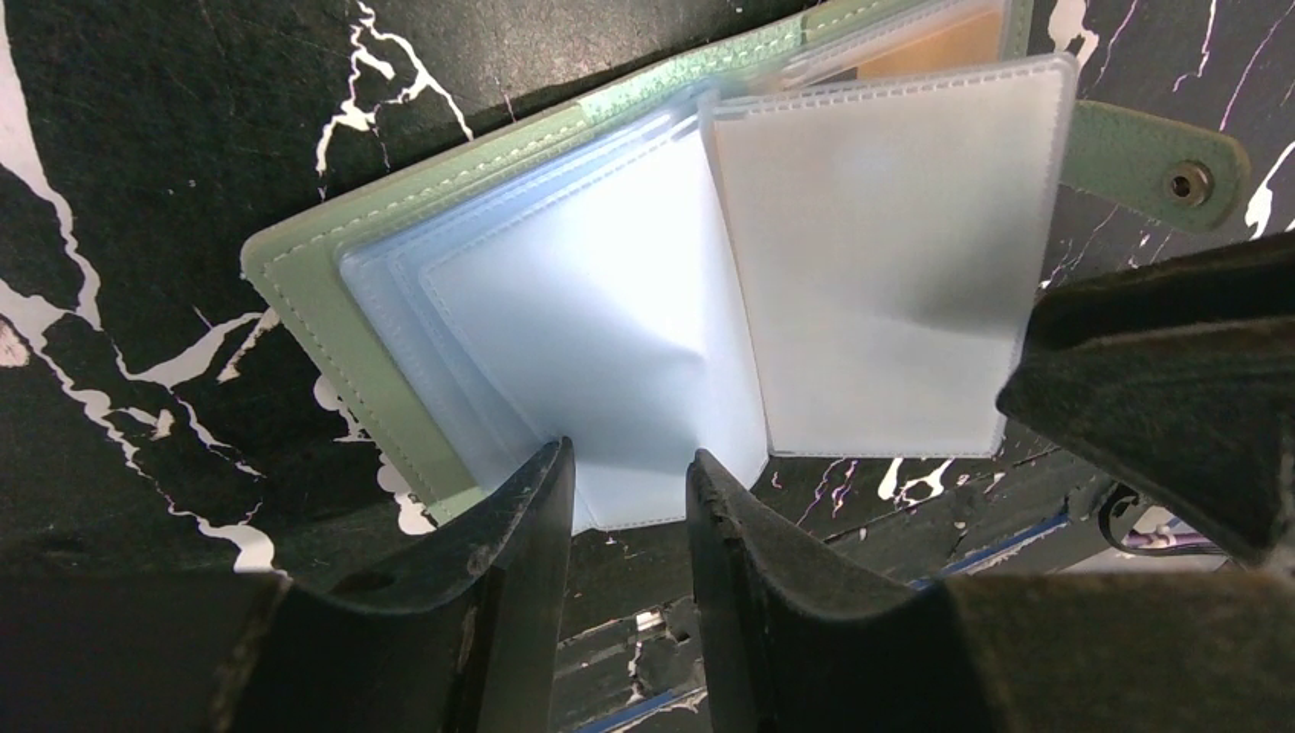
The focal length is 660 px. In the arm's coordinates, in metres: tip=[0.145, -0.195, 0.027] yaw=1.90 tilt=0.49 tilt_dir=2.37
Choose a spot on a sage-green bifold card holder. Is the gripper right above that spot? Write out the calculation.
Sage-green bifold card holder: pixel (716, 263)
Spot straight below the gripper: (625, 451)
Offset right in the image ~ 0.021 m
Offset up in the image ~ 0.043 m
Image right, in the arm's axes = (cos(yaw), sin(yaw)) = (cos(1.90), sin(1.90)) = (-0.323, 0.946)
Image up, in the arm's axes = (-sin(yaw), cos(yaw)) = (-0.946, -0.323)
Move = offset right * image right + offset up * image up = 0.021 * (-0.323, 0.946) + 0.043 * (-0.946, -0.323) = (-0.047, 0.006) m
Target = tip + move = (0.145, -0.195) + (-0.047, 0.006) = (0.098, -0.189) m
Length of the move = sqrt((-0.047)**2 + 0.006**2) = 0.047 m
Lined up (within 0.02 m)? 0.047 >= 0.02, so no
